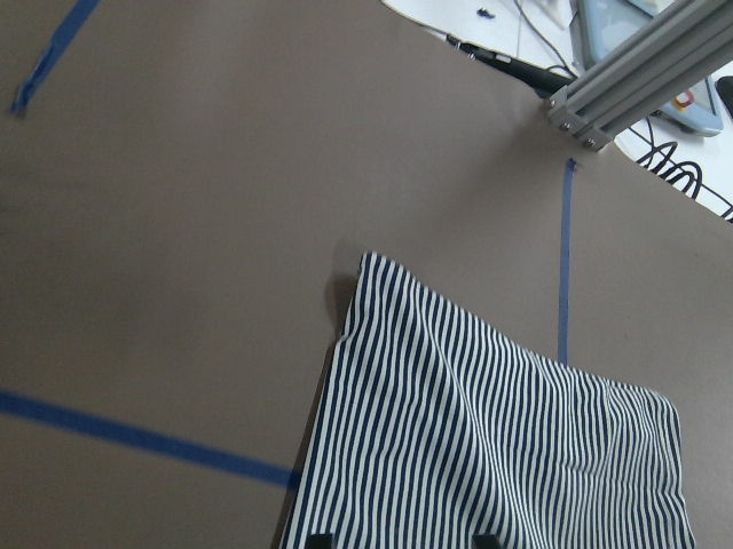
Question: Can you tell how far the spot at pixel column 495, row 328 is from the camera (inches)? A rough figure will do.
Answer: The spot at pixel column 495, row 328 has a depth from the camera of 15 in.

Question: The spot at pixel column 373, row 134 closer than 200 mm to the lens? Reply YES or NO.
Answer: NO

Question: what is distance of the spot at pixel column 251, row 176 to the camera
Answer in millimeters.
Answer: The distance between the lens and the spot at pixel column 251, row 176 is 341 mm.

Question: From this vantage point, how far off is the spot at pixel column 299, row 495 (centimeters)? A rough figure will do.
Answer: Seen from the camera, the spot at pixel column 299, row 495 lies at a depth of 28 cm.

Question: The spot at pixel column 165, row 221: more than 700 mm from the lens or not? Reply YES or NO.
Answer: NO

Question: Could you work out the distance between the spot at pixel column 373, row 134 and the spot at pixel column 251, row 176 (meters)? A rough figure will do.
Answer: The straight-line distance between the spot at pixel column 373, row 134 and the spot at pixel column 251, row 176 is 0.11 m.

